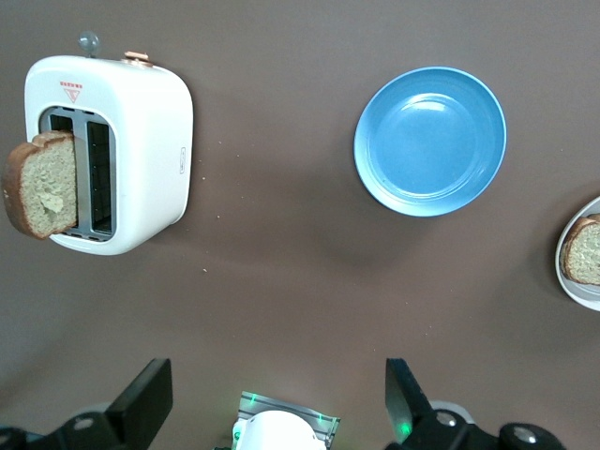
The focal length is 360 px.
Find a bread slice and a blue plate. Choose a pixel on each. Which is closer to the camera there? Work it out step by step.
Bread slice: at (38, 177), depth ≈ 36.5 cm
Blue plate: at (429, 140), depth ≈ 50.2 cm
Depths: 36.5 < 50.2
Closer to the camera: bread slice
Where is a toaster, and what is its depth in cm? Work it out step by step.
Location: (126, 110)
Edge pixels: (106, 60), (116, 253)
Apparent size = √((116 - 106)² + (253 - 60)²) = 193 px
Physical size ≈ 21.5 cm
Distance from the camera = focal length × physical size / apparent size = 360 × 21.5 / 193 = 40.1 cm
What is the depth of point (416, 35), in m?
0.465
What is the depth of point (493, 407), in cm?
64.7
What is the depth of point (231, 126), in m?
0.530
